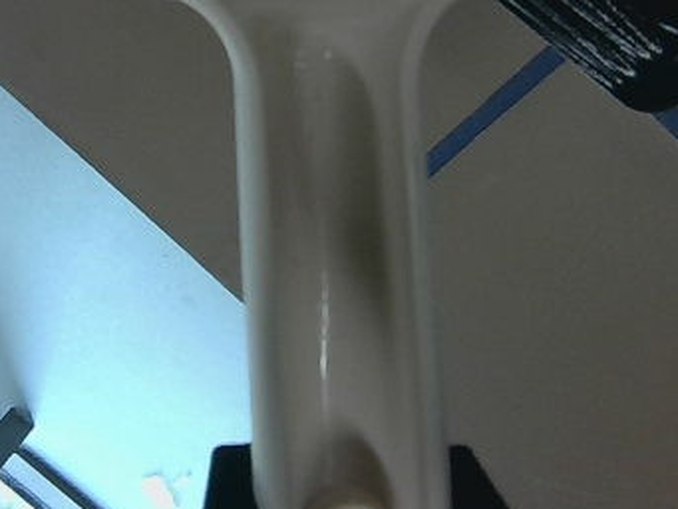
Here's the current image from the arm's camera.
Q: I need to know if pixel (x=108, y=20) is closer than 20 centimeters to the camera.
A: no
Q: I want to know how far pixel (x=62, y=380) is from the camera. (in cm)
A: 177.6 centimeters
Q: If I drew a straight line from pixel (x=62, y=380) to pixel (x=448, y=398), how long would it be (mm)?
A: 1408 millimeters
